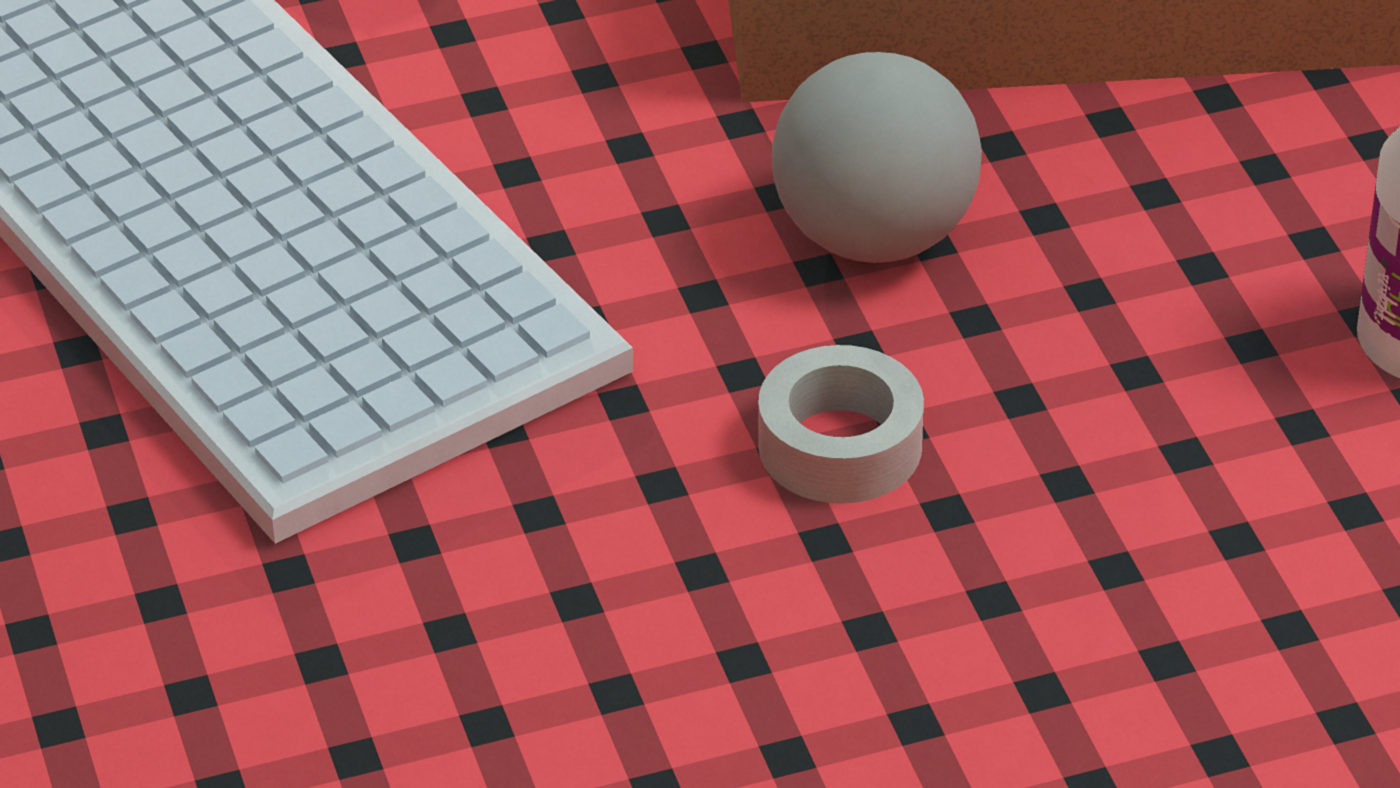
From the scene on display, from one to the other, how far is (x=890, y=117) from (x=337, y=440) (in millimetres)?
199

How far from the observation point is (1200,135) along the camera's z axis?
55.31 inches

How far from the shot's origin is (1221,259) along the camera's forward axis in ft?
4.46

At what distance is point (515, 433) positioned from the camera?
1303 millimetres

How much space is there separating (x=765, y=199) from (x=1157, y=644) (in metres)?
0.23

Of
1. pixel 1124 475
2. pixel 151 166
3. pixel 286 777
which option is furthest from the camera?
pixel 151 166

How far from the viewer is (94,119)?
1.39 m

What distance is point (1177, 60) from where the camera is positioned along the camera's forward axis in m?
1.42

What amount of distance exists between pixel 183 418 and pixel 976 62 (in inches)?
11.94

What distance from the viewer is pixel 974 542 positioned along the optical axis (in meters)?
1.27

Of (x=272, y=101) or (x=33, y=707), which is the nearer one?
(x=33, y=707)

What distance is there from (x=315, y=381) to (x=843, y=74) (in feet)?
0.63

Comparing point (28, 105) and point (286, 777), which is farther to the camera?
point (28, 105)

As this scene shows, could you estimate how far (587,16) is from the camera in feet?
4.77

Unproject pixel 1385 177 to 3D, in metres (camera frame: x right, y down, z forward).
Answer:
(0.207, -0.065, 1.280)

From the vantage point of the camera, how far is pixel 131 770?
120.3 cm

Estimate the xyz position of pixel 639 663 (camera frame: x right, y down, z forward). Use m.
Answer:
(-0.018, 0.078, 1.232)

